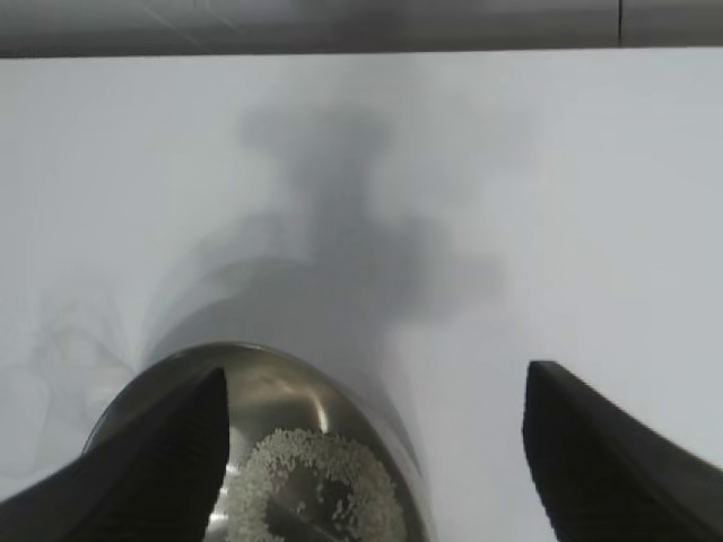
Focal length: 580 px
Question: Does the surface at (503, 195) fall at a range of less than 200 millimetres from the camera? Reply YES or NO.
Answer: NO

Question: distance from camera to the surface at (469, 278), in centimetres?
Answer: Its depth is about 33.9 centimetres.

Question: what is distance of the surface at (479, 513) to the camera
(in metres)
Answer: Looks like 0.310 metres.

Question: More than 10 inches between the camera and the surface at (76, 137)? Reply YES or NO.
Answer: YES

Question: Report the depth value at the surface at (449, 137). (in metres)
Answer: Depth: 0.364 metres.

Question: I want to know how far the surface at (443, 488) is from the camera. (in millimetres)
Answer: 318 millimetres, roughly.

